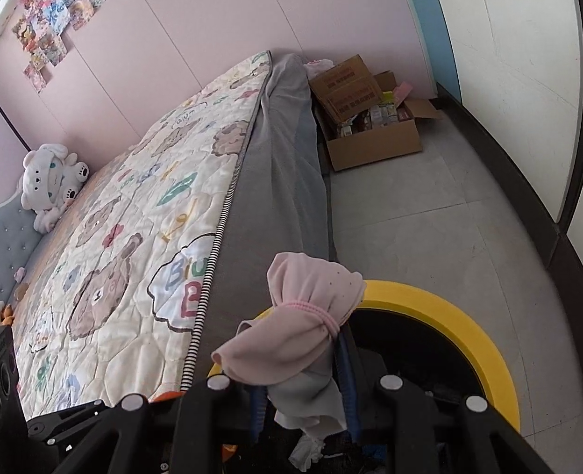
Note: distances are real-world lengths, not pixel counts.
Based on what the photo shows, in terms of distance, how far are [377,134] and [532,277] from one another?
0.881 meters

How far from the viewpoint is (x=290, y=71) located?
39.57 inches

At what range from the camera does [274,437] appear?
0.924 ft

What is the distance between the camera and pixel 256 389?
0.077 meters

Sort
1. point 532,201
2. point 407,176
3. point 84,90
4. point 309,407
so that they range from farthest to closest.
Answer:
point 84,90 → point 407,176 → point 532,201 → point 309,407

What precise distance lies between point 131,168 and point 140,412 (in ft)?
3.947

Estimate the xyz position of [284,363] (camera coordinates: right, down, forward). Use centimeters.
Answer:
(-0.3, 4.1, 8.6)

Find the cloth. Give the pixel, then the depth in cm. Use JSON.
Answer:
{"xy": [299, 329], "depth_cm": 9.3}

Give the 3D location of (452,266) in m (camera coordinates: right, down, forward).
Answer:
(0.491, 0.085, 0.776)

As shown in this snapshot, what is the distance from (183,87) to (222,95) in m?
0.579

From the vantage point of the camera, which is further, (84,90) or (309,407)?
(84,90)

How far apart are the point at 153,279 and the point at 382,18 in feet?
4.819

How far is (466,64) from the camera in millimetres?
747

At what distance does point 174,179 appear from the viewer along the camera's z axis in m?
0.577

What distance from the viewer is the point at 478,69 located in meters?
0.676

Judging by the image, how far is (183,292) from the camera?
0.315m

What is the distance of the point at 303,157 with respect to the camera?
75.7 cm

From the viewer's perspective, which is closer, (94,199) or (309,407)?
(309,407)

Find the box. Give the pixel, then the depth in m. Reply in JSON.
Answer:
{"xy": [369, 134], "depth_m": 1.207}
